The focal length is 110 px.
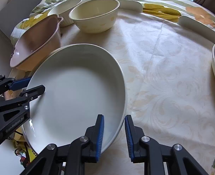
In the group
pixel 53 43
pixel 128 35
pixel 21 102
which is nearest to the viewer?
pixel 21 102

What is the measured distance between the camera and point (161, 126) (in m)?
0.135

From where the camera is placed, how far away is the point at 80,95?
0.154 meters

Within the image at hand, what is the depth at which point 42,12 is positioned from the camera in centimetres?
62.0

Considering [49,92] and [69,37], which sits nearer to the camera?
[49,92]

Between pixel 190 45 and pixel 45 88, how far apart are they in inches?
12.36

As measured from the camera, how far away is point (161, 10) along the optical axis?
0.505 m

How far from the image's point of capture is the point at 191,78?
155 millimetres

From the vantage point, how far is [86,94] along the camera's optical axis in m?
0.151

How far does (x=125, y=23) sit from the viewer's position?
230 millimetres

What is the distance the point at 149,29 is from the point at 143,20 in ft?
0.121

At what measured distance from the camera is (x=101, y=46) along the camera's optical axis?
21.0 cm

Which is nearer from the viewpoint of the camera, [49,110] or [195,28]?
[49,110]

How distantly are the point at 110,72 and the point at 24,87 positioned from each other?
16.7cm

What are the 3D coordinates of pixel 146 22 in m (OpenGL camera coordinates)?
(0.095, 0.163, -0.222)

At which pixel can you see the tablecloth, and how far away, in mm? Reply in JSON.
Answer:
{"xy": [162, 69], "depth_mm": 170}

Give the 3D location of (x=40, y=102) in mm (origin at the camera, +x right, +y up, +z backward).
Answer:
(-116, -25, -162)

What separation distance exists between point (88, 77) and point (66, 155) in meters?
0.115
